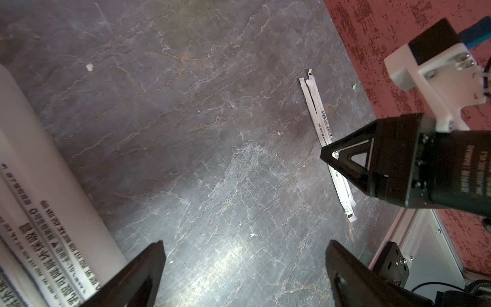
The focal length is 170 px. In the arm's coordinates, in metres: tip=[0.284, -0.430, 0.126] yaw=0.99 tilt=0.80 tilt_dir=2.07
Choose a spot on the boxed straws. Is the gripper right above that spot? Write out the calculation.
Boxed straws: at (40, 212)
Spot straight below the gripper: (199, 221)
Error right in the picture ≈ -0.127 m
Error up in the picture ≈ 0.015 m
Picture right, in the arm's axes = (cos(yaw), sin(yaw)) = (cos(0.99), sin(0.99)) = (0.549, 0.836)
Picture up, in the arm's axes = (-sin(yaw), cos(yaw)) = (-0.836, 0.549)
Move = error right · picture right + error up · picture up = -0.127 · (0.549, 0.836) + 0.015 · (-0.836, 0.549) = (-0.082, -0.098) m
New position = tip + move = (0.284, -0.430) + (-0.082, -0.098) = (0.202, -0.528) m
Length of the move = √((-0.082)² + (-0.098)²) = 0.128 m
Lined up (within 0.02 m)? 0.128 ≥ 0.02, so no
